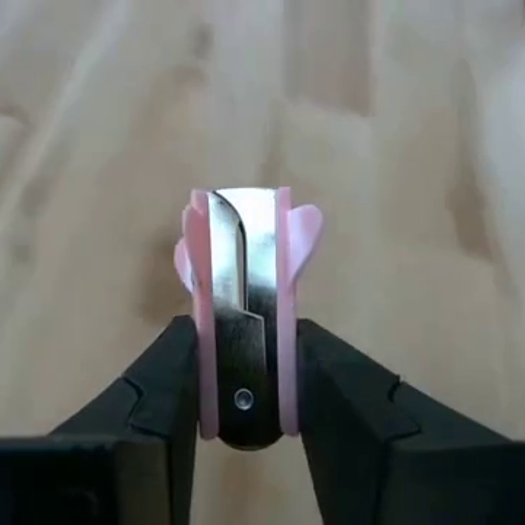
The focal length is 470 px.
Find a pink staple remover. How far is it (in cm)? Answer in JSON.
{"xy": [244, 250], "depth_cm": 9.7}
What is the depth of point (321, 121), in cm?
20.2
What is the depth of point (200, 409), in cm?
9.3
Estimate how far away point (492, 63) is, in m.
0.240
